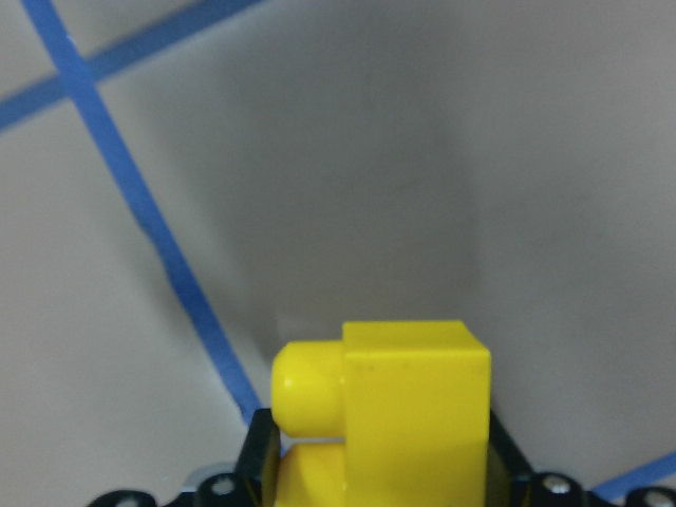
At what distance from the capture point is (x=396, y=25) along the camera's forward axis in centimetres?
17.6

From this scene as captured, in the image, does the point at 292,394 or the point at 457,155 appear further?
the point at 457,155

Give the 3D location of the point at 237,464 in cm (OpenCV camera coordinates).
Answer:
(-2.6, 5.3, 12.2)

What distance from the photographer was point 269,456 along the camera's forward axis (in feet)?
0.441

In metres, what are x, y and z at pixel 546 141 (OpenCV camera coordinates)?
(0.076, -0.042, 0.183)

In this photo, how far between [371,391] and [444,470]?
1.18 inches

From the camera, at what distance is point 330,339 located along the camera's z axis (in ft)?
0.636

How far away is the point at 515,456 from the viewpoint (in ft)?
0.408

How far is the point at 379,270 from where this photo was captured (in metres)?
0.189

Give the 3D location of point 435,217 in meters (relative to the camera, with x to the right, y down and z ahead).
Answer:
(0.035, -0.014, 0.186)

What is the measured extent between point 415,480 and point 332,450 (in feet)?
0.087

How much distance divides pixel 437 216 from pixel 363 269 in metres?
0.035

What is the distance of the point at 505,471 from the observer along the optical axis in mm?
122

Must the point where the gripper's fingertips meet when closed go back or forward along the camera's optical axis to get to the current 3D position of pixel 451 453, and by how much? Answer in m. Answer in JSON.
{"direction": "back", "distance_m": 0.026}

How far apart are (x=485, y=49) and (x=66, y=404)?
0.699 feet

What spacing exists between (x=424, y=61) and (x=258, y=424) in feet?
0.446

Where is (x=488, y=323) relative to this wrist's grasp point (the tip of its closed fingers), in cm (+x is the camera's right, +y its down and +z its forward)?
(4.6, -3.0, 3.4)

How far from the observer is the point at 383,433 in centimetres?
13.4

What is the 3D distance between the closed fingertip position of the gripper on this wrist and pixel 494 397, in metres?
0.065

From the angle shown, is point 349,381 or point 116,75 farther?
point 116,75

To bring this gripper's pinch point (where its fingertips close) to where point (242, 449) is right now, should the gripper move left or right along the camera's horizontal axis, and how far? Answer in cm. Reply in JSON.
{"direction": "left", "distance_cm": 3.8}

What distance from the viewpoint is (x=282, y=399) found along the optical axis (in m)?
0.141

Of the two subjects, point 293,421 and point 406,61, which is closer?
point 293,421

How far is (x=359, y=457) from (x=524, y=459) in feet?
0.141

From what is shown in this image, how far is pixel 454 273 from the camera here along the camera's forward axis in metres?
0.190
